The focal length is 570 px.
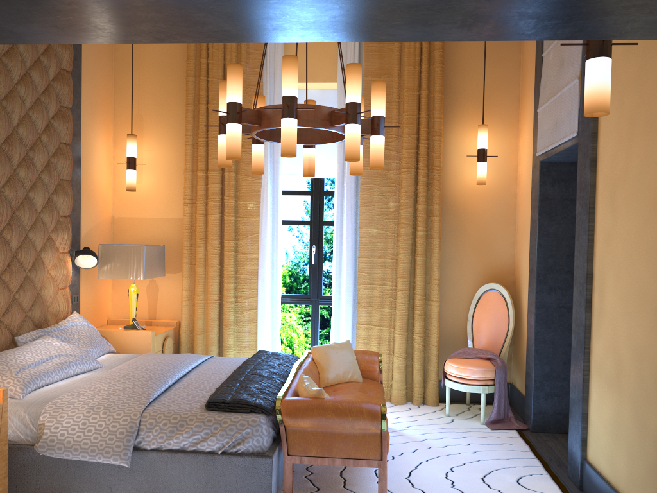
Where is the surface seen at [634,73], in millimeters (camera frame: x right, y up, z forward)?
(1587, 958, 2947)

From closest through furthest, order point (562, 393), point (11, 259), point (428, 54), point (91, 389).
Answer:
point (91, 389), point (11, 259), point (562, 393), point (428, 54)

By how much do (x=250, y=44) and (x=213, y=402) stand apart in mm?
3502

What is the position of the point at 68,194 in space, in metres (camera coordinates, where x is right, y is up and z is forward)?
(-2.10, 0.52, 4.61)

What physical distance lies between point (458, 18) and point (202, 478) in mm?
2601

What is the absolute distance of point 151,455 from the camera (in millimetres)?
3088

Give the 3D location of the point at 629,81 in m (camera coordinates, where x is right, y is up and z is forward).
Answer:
(1.59, 0.93, 3.01)

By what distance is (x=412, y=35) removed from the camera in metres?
1.68

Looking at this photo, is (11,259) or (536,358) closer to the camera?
(11,259)

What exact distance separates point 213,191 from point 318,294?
145 centimetres

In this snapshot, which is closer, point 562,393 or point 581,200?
point 581,200

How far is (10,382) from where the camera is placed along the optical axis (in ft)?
11.0

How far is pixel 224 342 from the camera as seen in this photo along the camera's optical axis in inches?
210

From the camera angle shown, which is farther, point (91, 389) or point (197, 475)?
point (91, 389)

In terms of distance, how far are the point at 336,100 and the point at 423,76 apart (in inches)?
36.4

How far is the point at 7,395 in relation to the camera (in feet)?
9.73

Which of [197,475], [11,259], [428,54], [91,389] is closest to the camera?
[197,475]

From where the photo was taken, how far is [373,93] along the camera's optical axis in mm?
3477

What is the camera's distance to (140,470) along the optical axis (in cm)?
309

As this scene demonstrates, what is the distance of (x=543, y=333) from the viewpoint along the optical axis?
4525mm

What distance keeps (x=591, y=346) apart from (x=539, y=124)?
1.89 m

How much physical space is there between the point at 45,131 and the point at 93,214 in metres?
1.08

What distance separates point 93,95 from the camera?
17.0 ft
